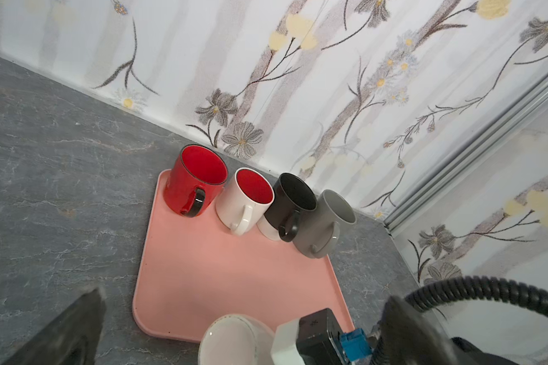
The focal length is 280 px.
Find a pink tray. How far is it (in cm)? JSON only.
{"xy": [208, 273], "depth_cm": 42.2}
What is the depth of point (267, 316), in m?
0.423
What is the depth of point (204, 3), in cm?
55.2
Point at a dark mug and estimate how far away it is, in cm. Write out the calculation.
Pixel: (292, 205)
Opposite edges: (267, 237), (304, 181)
Size in pixels = sqrt((304 - 267)^2 + (237 - 181)^2) = 67 px
Physical size: about 12.7 cm
Depth = focal length * physical size / size in pixels = 280 * 12.7 / 67 = 53.1 cm
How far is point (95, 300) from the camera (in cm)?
9.0
